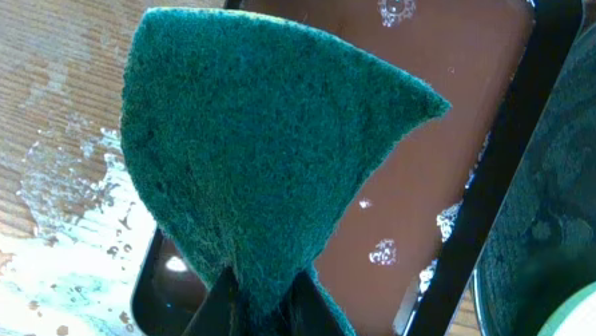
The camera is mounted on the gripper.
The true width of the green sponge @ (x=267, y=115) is 6 centimeters.
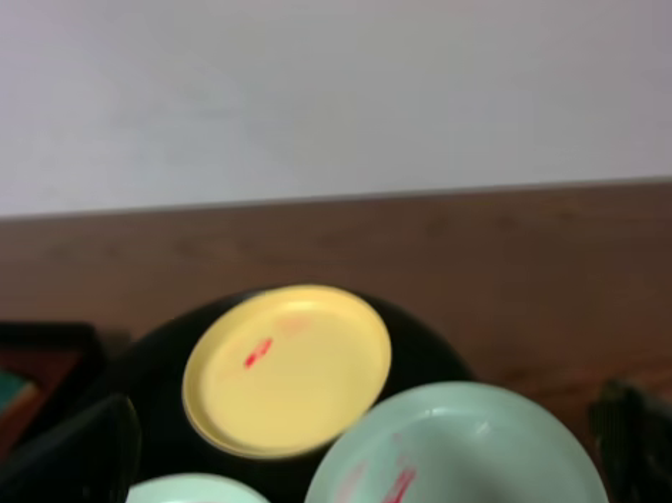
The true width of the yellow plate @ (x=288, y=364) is 18 centimeters.
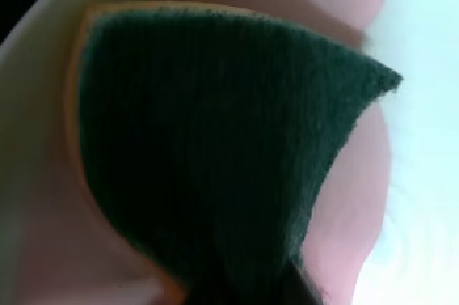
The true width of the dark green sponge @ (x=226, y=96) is 6 centimeters.
